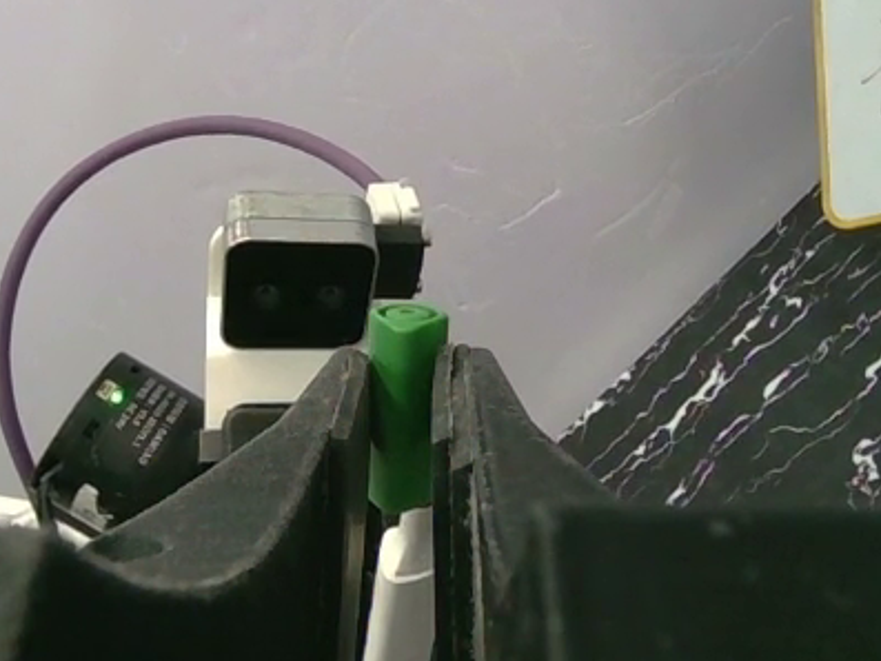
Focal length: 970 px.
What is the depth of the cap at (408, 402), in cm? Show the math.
True span ≈ 3.1 cm
Endpoints: (408, 302), (408, 509)
Span in pixels = 509 - 302 = 207 px
Depth = focal length · true span / span in pixels = 970 · 3.1 / 207 = 14.5 cm
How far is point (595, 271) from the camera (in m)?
0.788
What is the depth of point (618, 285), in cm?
79.5
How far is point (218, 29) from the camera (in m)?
0.686
